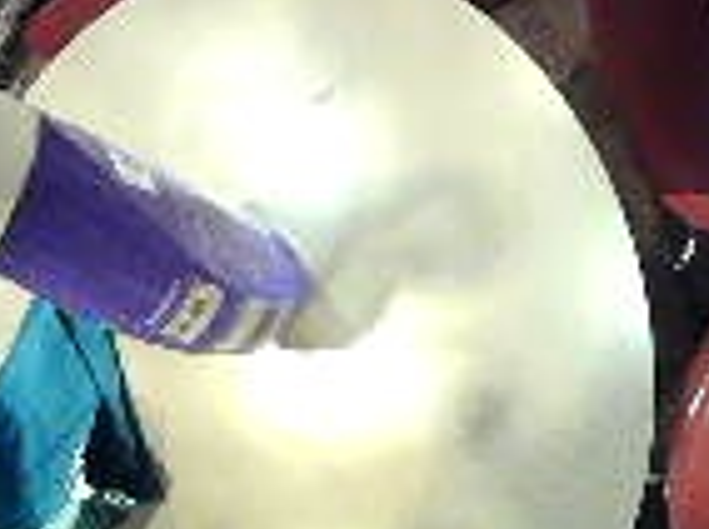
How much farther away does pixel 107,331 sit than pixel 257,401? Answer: Subtracting the depth of pixel 257,401 from that of pixel 107,331 gives 4.9 cm.
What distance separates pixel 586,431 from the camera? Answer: Pixel 586,431 is at a depth of 14.3 cm.
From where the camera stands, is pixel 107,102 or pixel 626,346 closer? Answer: Of pixel 107,102 and pixel 626,346, the shallower in depth is pixel 626,346.
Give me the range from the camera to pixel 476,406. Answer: Pixel 476,406 sits 16.2 cm from the camera.
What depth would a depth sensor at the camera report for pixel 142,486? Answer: By my estimate, pixel 142,486 is 20.2 cm from the camera.
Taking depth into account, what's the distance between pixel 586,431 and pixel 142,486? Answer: The distance separating pixel 586,431 and pixel 142,486 is roughly 25.6 cm.
